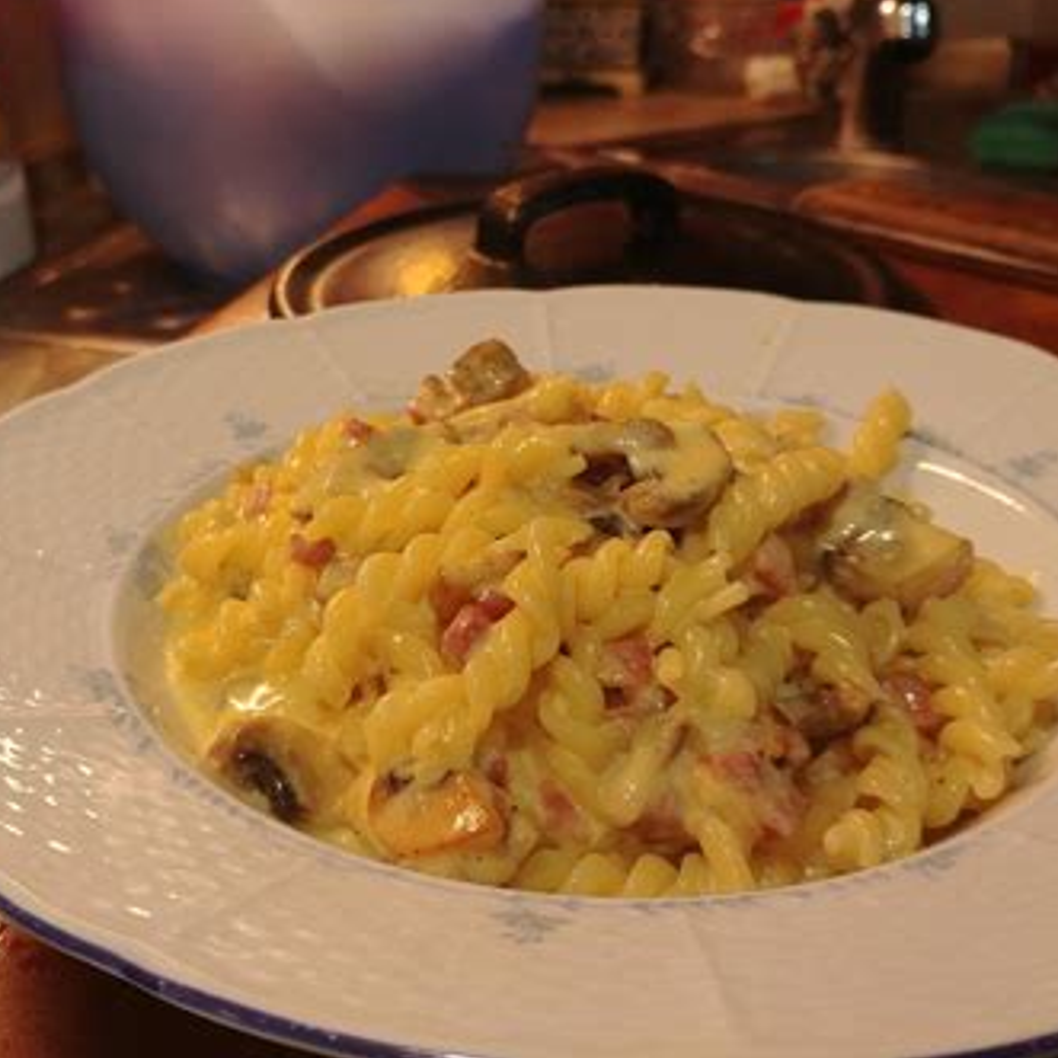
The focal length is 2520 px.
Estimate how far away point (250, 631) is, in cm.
48.4
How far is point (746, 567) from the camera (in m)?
0.477
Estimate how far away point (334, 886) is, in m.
0.412
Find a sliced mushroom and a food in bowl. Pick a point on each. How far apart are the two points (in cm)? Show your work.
Sliced mushroom: pixel (660, 468), depth ≈ 47.8 cm
Food in bowl: pixel (602, 640), depth ≈ 46.6 cm
Difference in the image plane ≈ 3.4 cm
Depth difference = 47.8 − 46.6 = 1.2 cm
Distance = √(difference in the image plane² + depth difference²) = √(3.4² + 1.2²) = 3.6 cm
